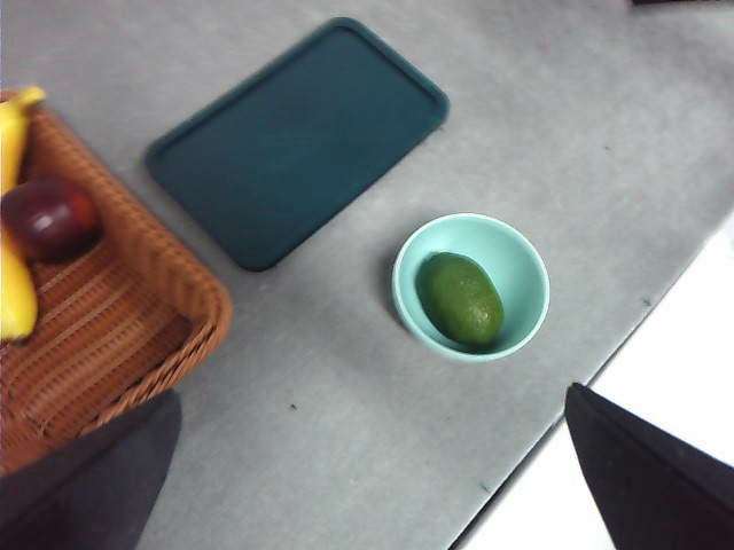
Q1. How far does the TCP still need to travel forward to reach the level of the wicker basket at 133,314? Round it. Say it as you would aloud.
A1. twenty-eight centimetres

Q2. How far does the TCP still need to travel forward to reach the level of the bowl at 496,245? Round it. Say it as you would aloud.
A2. thirty-one centimetres

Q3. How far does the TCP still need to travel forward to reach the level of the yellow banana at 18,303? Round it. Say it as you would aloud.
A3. twenty-five centimetres

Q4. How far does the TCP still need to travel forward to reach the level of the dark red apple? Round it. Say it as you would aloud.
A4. twenty-seven centimetres

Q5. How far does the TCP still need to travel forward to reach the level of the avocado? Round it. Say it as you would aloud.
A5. twenty-seven centimetres

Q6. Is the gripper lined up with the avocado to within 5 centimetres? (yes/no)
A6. no

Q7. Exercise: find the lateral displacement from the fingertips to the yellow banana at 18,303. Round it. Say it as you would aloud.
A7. left by twenty-seven centimetres

